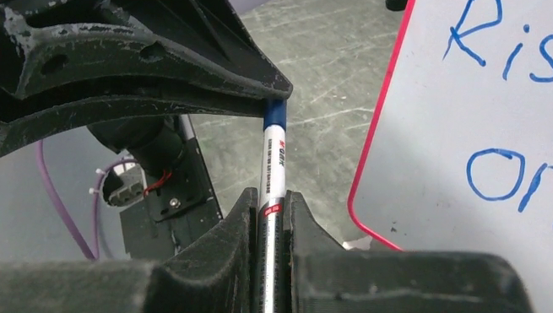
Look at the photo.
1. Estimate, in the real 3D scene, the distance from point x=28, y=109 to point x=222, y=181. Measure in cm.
36.6
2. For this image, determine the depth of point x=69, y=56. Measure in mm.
102
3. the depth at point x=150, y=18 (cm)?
13.9
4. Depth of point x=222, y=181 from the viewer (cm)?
47.8
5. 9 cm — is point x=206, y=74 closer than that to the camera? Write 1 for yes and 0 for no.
0
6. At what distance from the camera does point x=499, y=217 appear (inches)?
10.5
